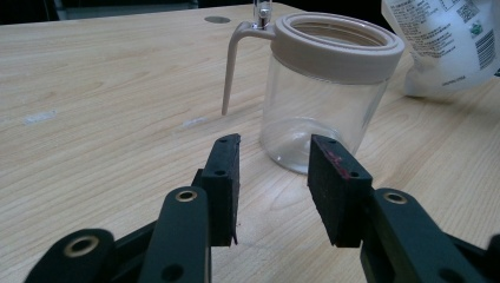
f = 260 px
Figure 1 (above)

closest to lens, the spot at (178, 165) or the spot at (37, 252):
the spot at (37, 252)
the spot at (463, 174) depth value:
20.6 cm
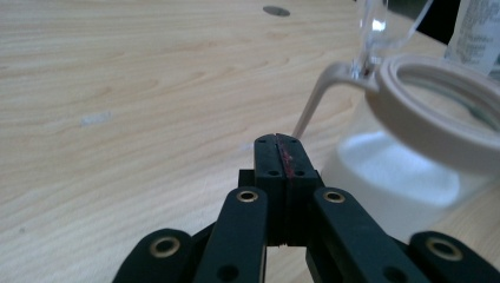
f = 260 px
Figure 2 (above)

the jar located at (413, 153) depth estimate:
12.1 cm
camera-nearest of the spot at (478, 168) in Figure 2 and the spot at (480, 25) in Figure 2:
the spot at (478, 168) in Figure 2
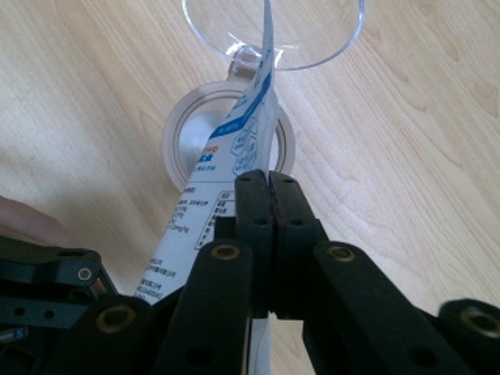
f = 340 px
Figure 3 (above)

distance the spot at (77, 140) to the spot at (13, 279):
17.9 cm
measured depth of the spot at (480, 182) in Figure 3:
33.4 cm
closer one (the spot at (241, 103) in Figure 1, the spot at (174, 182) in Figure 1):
the spot at (174, 182) in Figure 1
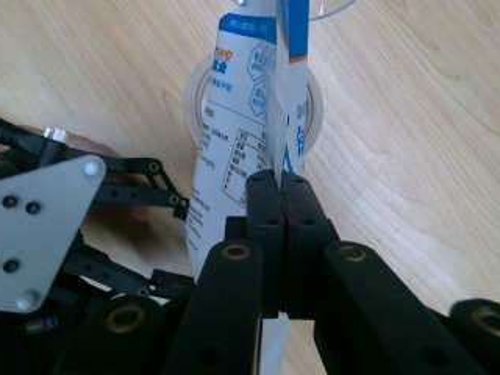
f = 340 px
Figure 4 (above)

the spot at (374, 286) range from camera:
6.3 cm
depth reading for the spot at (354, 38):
29.8 cm
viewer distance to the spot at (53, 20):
27.5 cm
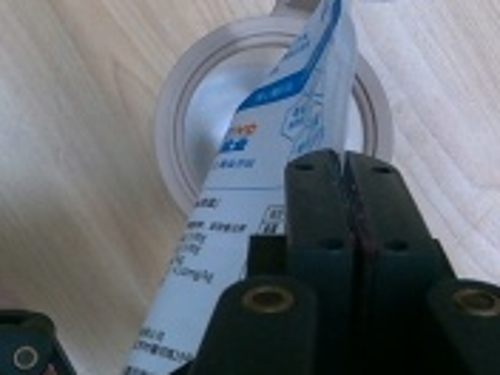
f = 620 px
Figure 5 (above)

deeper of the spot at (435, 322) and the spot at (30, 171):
the spot at (30, 171)
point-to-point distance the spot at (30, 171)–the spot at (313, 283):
23.2 cm
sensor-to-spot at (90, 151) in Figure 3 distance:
27.2 cm
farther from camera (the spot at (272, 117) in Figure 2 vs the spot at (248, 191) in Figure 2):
the spot at (272, 117) in Figure 2
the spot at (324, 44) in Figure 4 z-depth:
29.5 cm
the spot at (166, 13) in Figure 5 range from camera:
29.2 cm
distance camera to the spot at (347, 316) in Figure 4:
6.2 cm
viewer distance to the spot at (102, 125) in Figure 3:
27.4 cm
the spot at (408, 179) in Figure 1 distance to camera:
19.5 cm
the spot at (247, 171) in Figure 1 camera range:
18.6 cm
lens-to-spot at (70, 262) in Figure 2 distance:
13.2 cm
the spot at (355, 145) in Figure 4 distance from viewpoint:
29.2 cm
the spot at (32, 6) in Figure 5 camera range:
28.8 cm
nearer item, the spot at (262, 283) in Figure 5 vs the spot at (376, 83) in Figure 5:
the spot at (262, 283) in Figure 5
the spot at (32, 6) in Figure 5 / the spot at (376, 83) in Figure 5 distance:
17.1 cm
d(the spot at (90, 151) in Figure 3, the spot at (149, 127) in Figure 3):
5.2 cm
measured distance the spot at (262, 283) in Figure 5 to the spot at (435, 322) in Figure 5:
2.1 cm
